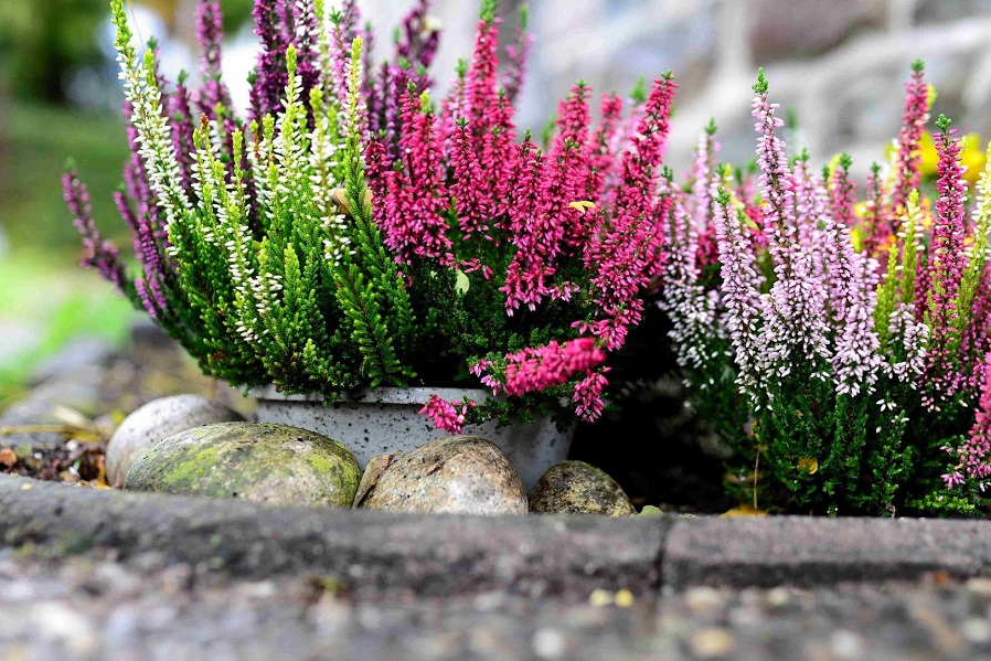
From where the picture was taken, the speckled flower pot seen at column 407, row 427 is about 75cm away.
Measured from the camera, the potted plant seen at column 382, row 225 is 72cm away.
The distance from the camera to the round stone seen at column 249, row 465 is 68cm.
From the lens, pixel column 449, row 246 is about 71cm away.
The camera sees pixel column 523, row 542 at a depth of 58cm.
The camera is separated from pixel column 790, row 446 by 71cm.
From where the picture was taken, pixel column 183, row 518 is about 60cm away.
